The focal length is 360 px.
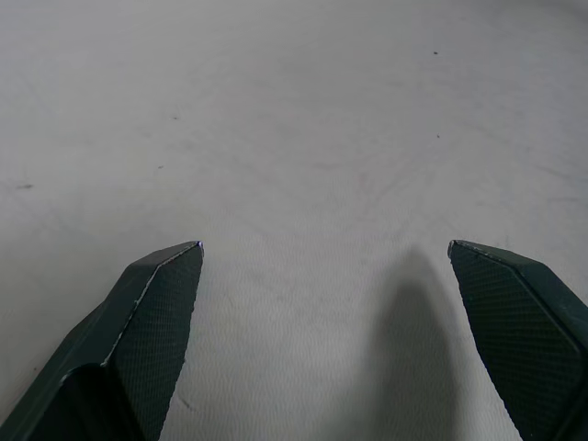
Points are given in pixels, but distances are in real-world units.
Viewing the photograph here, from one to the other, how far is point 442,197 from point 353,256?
42mm

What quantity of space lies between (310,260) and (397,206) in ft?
0.119

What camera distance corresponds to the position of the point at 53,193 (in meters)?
0.111

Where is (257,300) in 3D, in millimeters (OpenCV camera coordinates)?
(-9, 21, 96)

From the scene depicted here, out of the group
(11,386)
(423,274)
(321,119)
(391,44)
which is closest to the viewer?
(11,386)

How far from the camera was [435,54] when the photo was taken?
0.594 feet

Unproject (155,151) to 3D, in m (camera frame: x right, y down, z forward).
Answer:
(-0.048, -0.025, 0.125)

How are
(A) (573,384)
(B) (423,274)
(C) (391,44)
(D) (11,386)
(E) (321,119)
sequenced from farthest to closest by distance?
(C) (391,44) → (E) (321,119) → (B) (423,274) → (D) (11,386) → (A) (573,384)

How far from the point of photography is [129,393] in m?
0.060

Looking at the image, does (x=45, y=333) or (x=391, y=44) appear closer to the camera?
(x=45, y=333)

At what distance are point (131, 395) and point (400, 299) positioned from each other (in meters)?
0.070

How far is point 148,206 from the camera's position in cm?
11.1

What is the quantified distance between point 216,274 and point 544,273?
3.03 inches

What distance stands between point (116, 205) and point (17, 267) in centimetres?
3.0

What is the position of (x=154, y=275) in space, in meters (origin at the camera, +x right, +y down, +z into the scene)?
(-0.028, 0.011, 0.073)

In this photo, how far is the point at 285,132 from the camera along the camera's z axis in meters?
0.135

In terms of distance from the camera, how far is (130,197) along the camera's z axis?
113 mm

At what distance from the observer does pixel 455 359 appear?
0.302 feet

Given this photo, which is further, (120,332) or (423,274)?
(423,274)

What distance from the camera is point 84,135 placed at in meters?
0.126

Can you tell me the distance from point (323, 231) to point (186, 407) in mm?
59

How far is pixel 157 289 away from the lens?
73mm

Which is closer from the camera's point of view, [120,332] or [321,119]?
[120,332]
